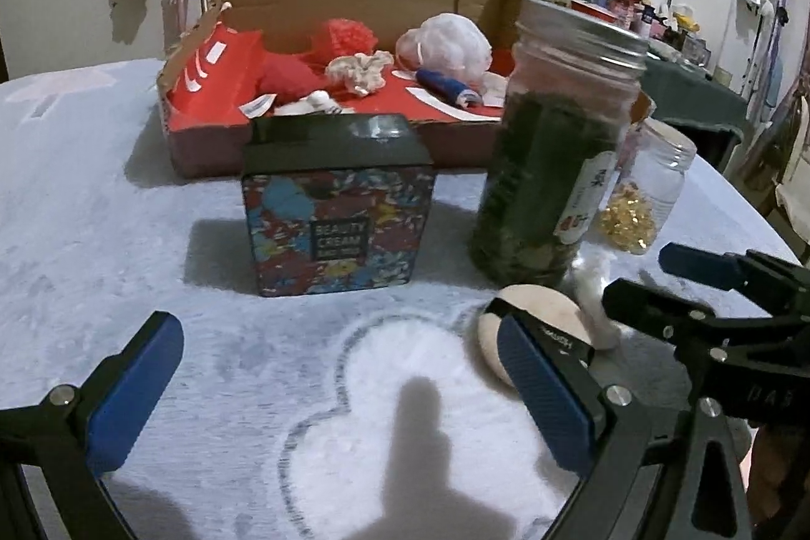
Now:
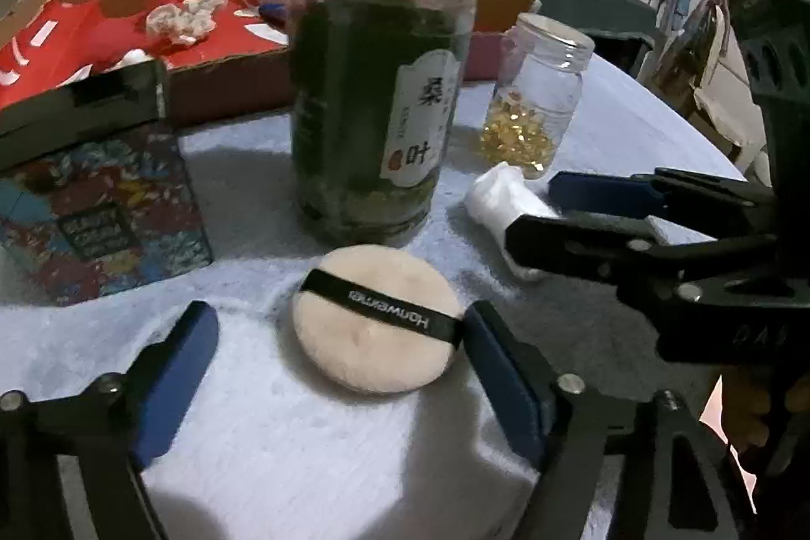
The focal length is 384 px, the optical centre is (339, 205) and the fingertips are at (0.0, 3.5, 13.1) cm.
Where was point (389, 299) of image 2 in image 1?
[547, 325]
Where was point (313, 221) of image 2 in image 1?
[484, 261]
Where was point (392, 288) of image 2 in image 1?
[549, 318]
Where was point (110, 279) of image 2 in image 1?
[323, 280]
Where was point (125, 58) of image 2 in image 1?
[311, 96]
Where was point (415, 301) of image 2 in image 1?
[565, 329]
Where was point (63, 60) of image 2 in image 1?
[244, 83]
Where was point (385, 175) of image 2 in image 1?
[556, 233]
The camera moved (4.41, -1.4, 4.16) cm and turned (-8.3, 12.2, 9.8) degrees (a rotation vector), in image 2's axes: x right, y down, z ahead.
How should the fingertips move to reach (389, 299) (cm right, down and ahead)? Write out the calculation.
In image 1: (547, 325)
Lens distortion: too large to triangulate
Depth ≈ 11.5 cm
Right of the camera = (x - centre x) × depth / focal length = (389 - 339) × 11.5 / 384 = 1.5 cm
Down from the camera = (y - centre y) × depth / focal length = (299 - 205) × 11.5 / 384 = 2.8 cm
From the fingertips = (right, down, depth) - fingertips = (1.5, 2.8, 11.5) - (0.0, 3.5, 13.1) = (1.5, -0.7, -1.6) cm
Would the fingertips close on that exact spot? yes
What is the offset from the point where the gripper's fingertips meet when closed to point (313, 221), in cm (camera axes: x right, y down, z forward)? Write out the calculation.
In image 1: (484, 261)
Lens distortion: too large to triangulate
Depth ≈ 14.2 cm
Right of the camera = (x - centre x) × depth / focal length = (313 - 339) × 14.2 / 384 = -1.0 cm
Down from the camera = (y - centre y) × depth / focal length = (221 - 205) × 14.2 / 384 = 0.6 cm
From the fingertips = (right, down, depth) - fingertips = (-1.0, 0.6, 14.2) - (0.0, 3.5, 13.1) = (-1.0, -2.9, 1.1) cm
Would the fingertips close on that exact spot? no
